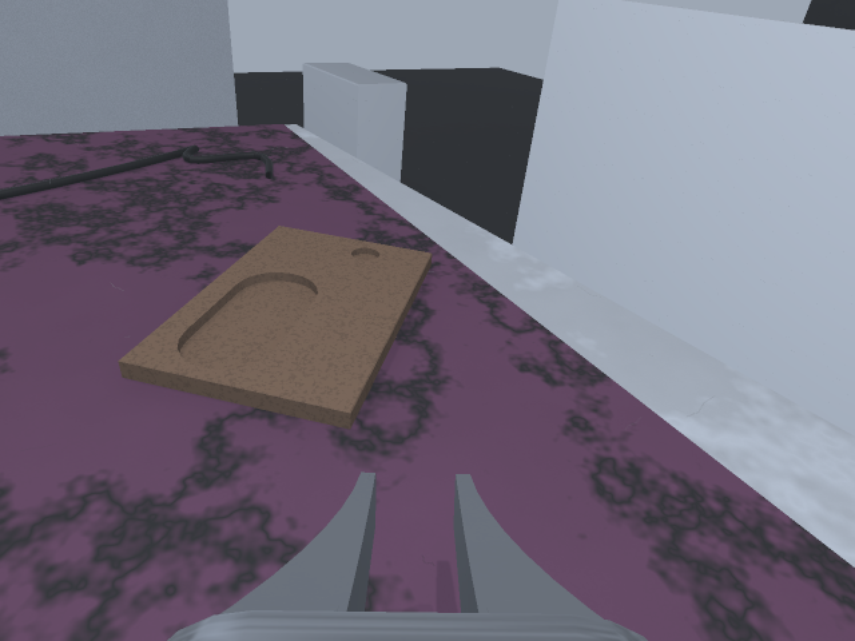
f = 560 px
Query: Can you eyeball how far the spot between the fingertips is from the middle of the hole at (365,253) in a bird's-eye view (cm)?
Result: ~18.5 centimetres
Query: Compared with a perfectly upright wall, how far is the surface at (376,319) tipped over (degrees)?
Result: ~90 deg
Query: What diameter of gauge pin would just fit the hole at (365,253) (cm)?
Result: ~1.5 centimetres
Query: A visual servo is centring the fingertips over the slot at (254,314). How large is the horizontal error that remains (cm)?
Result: ~13.5 centimetres
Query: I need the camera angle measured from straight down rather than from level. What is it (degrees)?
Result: ~58 deg
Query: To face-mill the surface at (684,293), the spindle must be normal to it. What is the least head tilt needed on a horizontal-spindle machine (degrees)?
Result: ~0 deg
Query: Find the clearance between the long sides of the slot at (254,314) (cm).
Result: ~3.9 centimetres
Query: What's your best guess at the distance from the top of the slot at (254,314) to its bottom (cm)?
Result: ~0.5 centimetres
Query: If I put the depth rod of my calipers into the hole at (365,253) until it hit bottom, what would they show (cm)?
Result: ~0.4 centimetres
